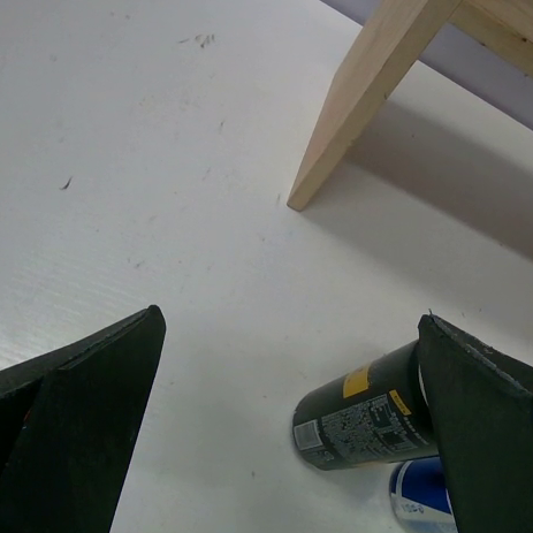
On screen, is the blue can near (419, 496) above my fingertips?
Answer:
No.
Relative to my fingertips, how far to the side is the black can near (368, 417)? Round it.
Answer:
4 centimeters right, roughly.
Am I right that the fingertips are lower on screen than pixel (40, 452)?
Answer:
No.
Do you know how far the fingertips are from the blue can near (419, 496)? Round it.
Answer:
21 centimeters from the fingertips.
